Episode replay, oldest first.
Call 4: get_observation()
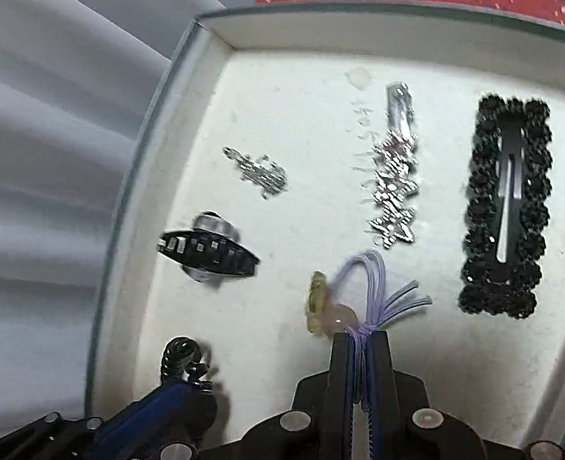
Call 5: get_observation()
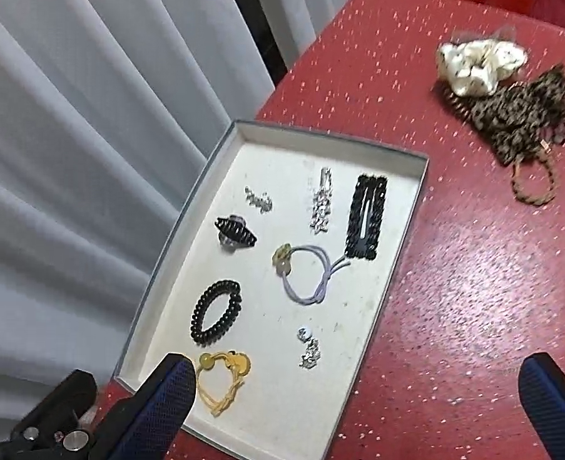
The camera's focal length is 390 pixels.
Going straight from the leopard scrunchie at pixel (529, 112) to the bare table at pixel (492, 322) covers two hundred four millimetres.
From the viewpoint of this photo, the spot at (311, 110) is four hundred twelve millimetres away.
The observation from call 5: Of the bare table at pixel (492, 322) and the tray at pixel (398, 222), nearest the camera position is the bare table.
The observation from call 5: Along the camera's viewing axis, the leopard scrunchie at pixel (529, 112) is two hundred ninety-seven millimetres out.
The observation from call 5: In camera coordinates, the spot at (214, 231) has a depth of three hundred eighty-two millimetres.
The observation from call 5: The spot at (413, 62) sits four hundred one millimetres from the camera.
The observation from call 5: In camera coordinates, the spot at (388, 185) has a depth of three hundred forty-one millimetres.
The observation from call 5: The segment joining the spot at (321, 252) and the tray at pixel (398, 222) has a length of seventy-three millimetres.
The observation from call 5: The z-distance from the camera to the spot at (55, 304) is five hundred twenty-three millimetres.
